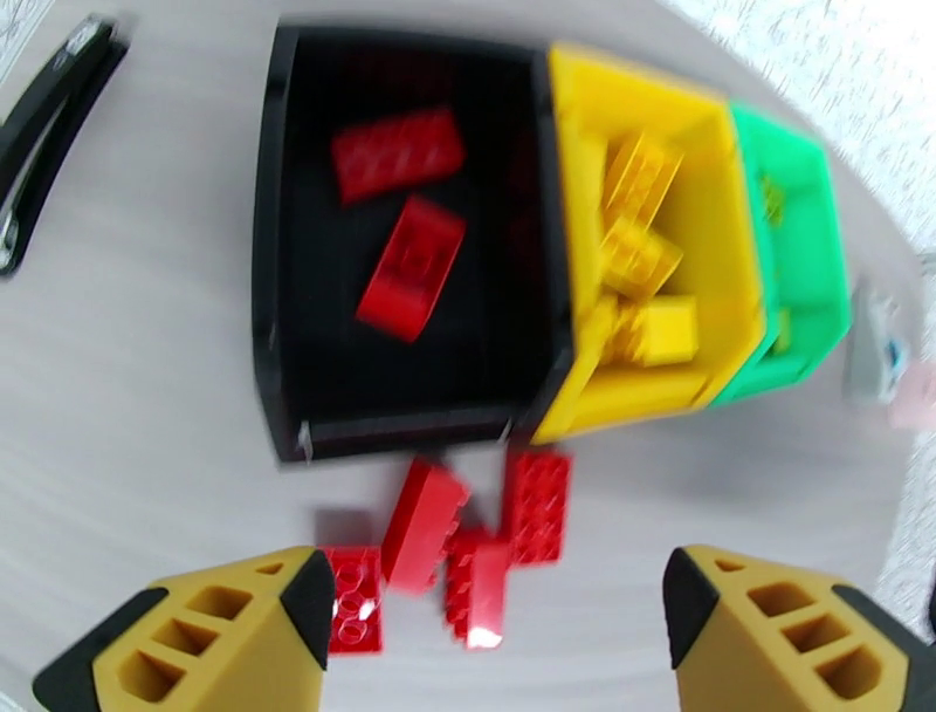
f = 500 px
the black bin at 267,293 fingertip range: 117 millimeters
L/R offset from the fingertips to the green bin at 809,353: Right 241 millimeters
claw tip to the yellow bin at 620,398 distance: 164 millimeters
jaw tips to the green bin at 809,353 forward along the gripper's axis: 210 millimeters
